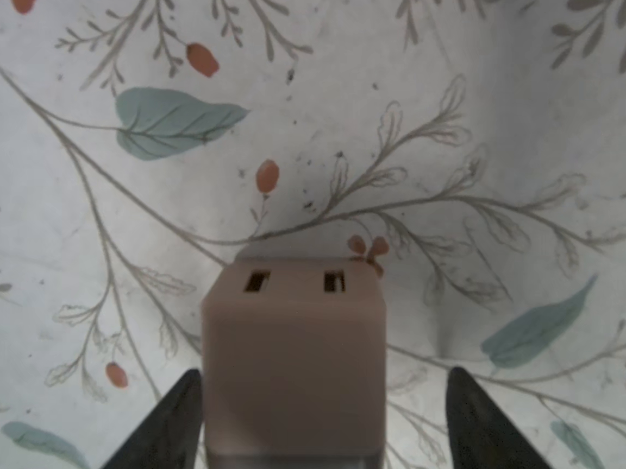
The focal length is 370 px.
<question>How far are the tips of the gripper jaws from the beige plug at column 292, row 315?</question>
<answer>Approx. 3.1 cm.</answer>
